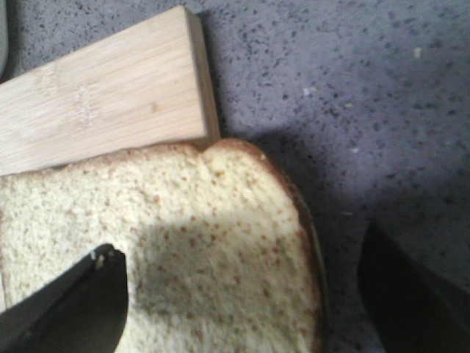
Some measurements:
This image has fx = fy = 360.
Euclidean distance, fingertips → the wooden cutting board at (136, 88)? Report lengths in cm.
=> 9.7 centimetres
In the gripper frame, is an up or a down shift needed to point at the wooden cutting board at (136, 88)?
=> up
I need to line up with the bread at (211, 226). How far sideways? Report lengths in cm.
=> 1.1 centimetres left
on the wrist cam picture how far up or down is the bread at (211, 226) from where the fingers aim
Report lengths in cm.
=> 0.7 centimetres up
